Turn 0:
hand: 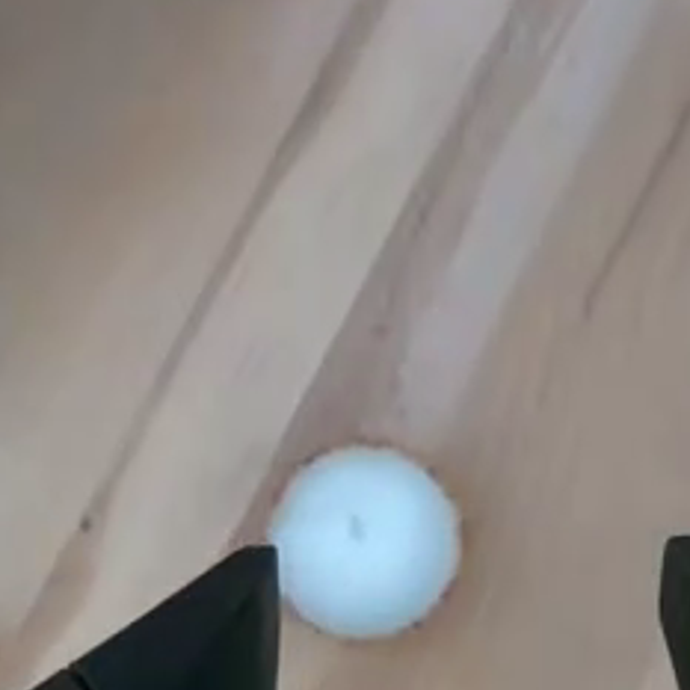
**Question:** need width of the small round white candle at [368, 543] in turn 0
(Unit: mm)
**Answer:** Approximately 56 mm.

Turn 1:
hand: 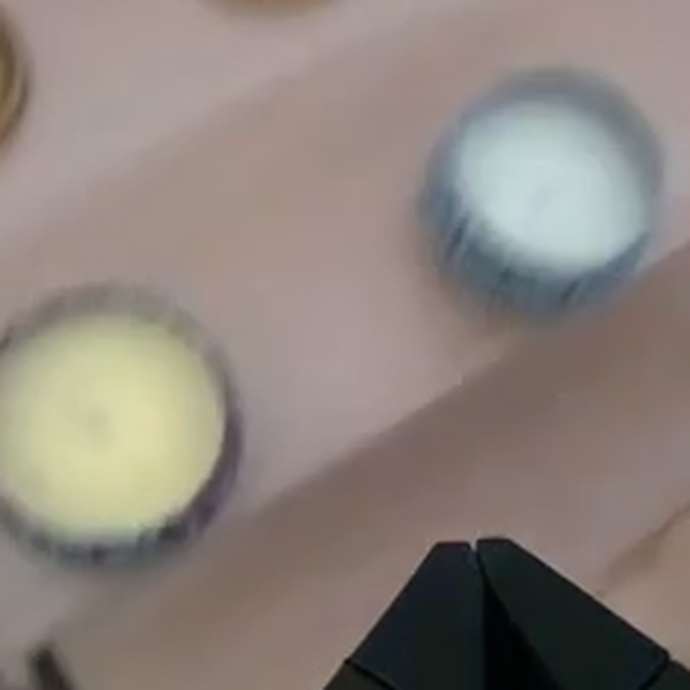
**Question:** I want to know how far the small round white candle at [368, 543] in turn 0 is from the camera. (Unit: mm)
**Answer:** Approximately 285 mm.

